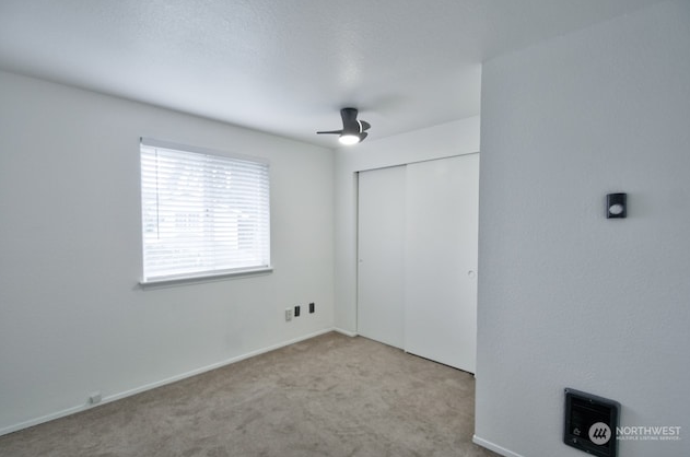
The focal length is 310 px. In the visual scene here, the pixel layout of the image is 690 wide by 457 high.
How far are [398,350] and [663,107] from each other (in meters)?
3.02

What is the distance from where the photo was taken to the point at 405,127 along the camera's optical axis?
323 cm

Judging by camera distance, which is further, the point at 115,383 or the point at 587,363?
the point at 115,383

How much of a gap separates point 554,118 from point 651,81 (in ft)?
1.27

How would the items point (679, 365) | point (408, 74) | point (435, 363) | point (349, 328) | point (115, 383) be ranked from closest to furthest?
1. point (679, 365)
2. point (408, 74)
3. point (115, 383)
4. point (435, 363)
5. point (349, 328)

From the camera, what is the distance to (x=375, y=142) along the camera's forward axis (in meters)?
3.71

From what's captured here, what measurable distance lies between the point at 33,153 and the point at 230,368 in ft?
7.73

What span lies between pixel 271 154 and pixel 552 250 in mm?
2858

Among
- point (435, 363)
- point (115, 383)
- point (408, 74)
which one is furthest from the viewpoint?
point (435, 363)

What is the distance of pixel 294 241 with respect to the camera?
3783mm

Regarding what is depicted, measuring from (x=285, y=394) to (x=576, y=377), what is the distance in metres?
2.07

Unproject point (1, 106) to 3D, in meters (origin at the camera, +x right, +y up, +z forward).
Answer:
(-2.27, 0.81, 2.05)

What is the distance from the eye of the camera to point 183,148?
2.82 metres

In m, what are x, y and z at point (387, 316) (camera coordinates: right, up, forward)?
(0.52, -1.06, 3.72)

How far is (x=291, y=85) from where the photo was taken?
2242mm

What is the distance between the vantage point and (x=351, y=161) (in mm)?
3977

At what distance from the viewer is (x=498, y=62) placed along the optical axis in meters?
1.87

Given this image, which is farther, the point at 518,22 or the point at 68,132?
the point at 68,132

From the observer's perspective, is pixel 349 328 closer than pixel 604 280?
No

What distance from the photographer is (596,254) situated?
1.58 meters

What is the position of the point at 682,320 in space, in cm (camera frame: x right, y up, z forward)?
(152, -42, 138)

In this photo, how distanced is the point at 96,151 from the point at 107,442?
81.1 inches

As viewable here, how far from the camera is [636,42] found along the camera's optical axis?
4.78 ft
